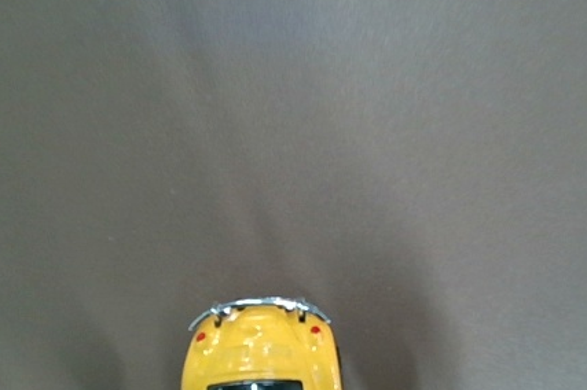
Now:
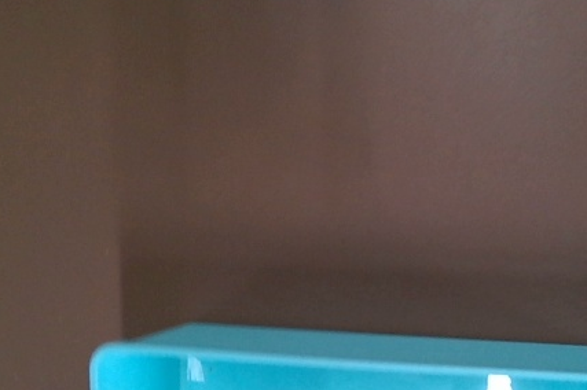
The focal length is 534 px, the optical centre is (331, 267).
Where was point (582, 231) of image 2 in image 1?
out of view
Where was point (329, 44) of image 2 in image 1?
[37, 331]
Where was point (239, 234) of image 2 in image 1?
out of view
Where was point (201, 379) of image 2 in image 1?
out of view
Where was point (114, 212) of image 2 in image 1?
out of view
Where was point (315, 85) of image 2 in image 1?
out of view
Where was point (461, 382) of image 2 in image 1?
out of view
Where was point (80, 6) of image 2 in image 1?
out of view
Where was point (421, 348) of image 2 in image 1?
out of view
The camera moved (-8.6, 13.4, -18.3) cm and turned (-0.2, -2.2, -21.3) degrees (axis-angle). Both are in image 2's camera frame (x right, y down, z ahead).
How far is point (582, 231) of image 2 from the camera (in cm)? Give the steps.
Match in image 1: out of view, so can't triangulate
Depth ≈ 35.2 cm
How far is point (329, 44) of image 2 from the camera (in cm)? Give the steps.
Match in image 1: (37, 331)
Lens distortion: small
With the camera's turn undone = (37, 331) rotated by (0.2, 2.2, 21.3) degrees = (60, 223)
Disparity in x = 60 - 329 = -269 px
Pixels from centre = 60 - 331 = -271 px
Depth = (focal length * move right - pixels from centre * move ahead) / disparity = (534 * (-8.6) - (-271) * (-18.3)) / (-269) = (-4592.4 - 4959.3) / (-269) = -9551.7 / (-269) = 35.5 cm
